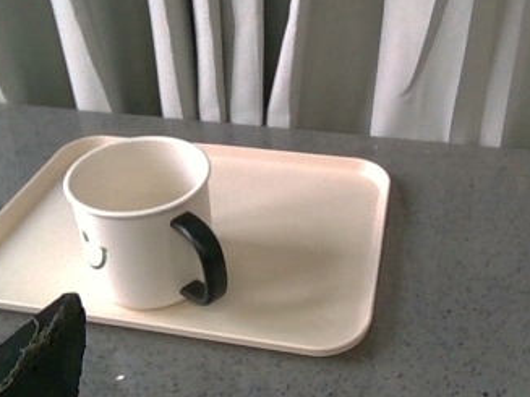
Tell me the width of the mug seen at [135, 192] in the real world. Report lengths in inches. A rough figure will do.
roughly 3 inches
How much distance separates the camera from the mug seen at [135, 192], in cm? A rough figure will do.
roughly 47 centimetres
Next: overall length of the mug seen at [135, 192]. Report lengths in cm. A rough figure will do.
roughly 12 centimetres
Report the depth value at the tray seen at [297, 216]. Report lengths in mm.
roughly 528 millimetres
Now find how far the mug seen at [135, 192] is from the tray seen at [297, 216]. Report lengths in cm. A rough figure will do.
roughly 13 centimetres
